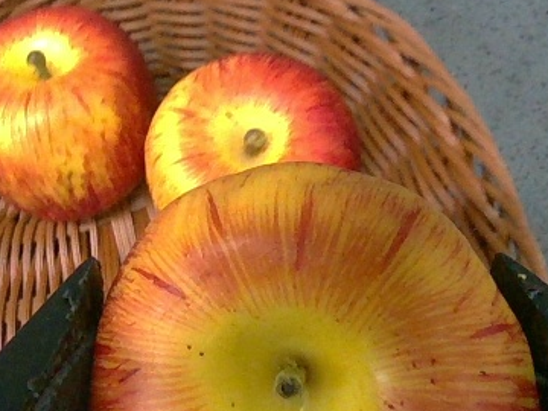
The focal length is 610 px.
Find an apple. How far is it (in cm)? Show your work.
Location: (309, 335)
Endpoints: (99, 328), (519, 328)
Apparent size = 519 - 99 = 420 px
True size ≈ 5.6 cm
Distance from the camera = focal length · true size / apparent size = 610 · 5.6 / 420 = 8.1 cm
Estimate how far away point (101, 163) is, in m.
0.200
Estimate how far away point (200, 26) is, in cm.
25.2
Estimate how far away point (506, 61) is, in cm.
28.3
